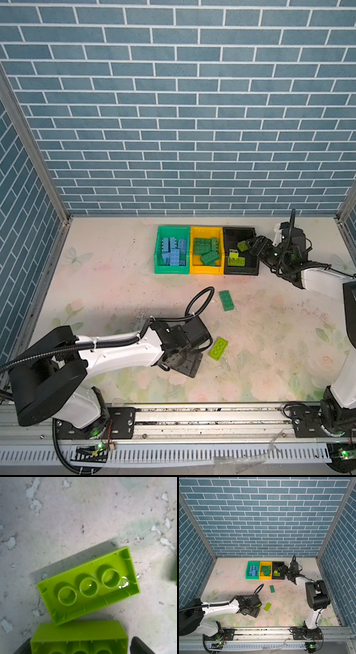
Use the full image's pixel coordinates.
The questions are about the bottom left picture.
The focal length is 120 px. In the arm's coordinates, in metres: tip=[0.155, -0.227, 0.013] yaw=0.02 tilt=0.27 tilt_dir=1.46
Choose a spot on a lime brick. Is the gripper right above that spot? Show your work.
Lime brick: at (78, 650)
Spot straight below the gripper: (81, 643)
Error right in the image ≈ -0.003 m
Error up in the image ≈ 0.007 m (measured parallel to the ground, though from here the point appears below the landing spot)
Image right, in the arm's axes = (cos(yaw), sin(yaw)) = (cos(0.02), sin(0.02)) = (1.000, 0.020)
Image up, in the arm's axes = (-sin(yaw), cos(yaw)) = (-0.020, 1.000)
Move = error right × image right + error up × image up = -0.003 × (1.000, 0.020) + 0.007 × (-0.020, 1.000) = (-0.003, 0.007) m
Goal = tip + move = (0.155, -0.227) + (-0.003, 0.007) = (0.152, -0.220) m
Length of the move = √((-0.003)² + 0.007²) = 0.008 m
Lined up (within 0.02 m)? 0.008 < 0.02, so yes
